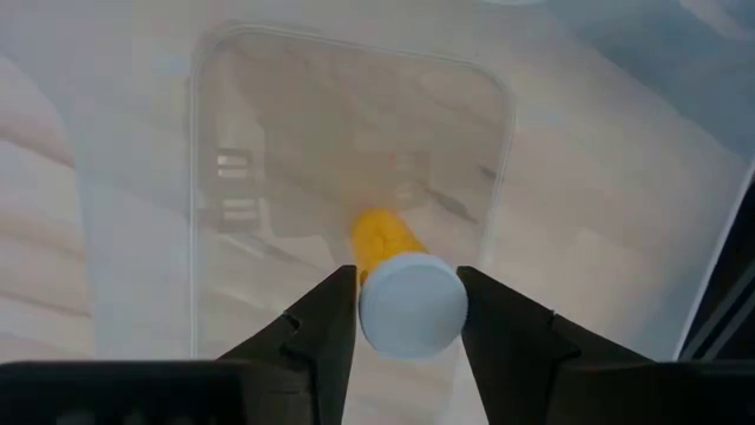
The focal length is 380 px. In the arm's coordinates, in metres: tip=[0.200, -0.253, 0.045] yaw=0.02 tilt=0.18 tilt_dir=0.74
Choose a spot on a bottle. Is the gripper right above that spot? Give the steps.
Bottle: pixel (401, 283)
Spot straight below the gripper: (411, 280)
Error right in the picture ≈ -0.007 m
Error up in the picture ≈ 0.007 m
Picture right, in the arm's axes = (cos(yaw), sin(yaw)) = (cos(0.02), sin(0.02)) = (1.000, 0.020)
Picture up, in the arm's axes = (-sin(yaw), cos(yaw)) = (-0.020, 1.000)
Move = error right · picture right + error up · picture up = -0.007 · (1.000, 0.020) + 0.007 · (-0.020, 1.000) = (-0.007, 0.007) m
Target = tip + move = (0.200, -0.253) + (-0.007, 0.007) = (0.193, -0.246) m
Distance to move = √((-0.007)² + 0.007²) = 0.010 m
Lined up (within 0.02 m)? 0.010 < 0.02, so yes
